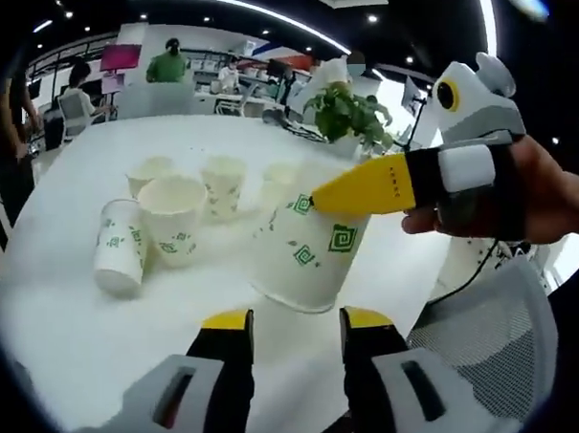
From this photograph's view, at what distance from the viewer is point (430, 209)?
0.146m

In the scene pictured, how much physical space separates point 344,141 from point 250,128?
16.84 inches

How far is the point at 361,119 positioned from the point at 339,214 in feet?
2.409

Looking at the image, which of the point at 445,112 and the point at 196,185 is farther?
the point at 196,185

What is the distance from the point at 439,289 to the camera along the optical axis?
141.1 centimetres

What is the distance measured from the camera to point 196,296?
18.1 cm

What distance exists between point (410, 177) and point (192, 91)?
117.3cm

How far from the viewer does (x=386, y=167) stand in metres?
0.086

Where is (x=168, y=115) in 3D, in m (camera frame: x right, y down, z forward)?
(-0.628, -0.525, 0.824)

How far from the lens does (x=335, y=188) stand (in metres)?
0.098

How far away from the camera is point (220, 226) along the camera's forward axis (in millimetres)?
279

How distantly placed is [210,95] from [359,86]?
428.7cm

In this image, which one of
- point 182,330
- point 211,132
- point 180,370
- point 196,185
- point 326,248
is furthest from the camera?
point 211,132

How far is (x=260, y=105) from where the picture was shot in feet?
8.856

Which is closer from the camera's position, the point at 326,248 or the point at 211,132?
the point at 326,248

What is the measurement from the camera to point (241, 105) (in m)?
2.100

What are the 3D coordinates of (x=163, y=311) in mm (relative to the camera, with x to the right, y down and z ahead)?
(-123, 91, 153)

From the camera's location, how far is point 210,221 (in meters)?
0.281

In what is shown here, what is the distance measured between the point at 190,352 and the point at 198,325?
0.115 metres

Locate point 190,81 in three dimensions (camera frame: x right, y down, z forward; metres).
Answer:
(-1.316, -1.782, 2.022)

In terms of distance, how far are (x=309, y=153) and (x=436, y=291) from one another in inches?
65.81

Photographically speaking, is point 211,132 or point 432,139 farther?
point 432,139

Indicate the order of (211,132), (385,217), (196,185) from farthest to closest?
(211,132) > (385,217) > (196,185)
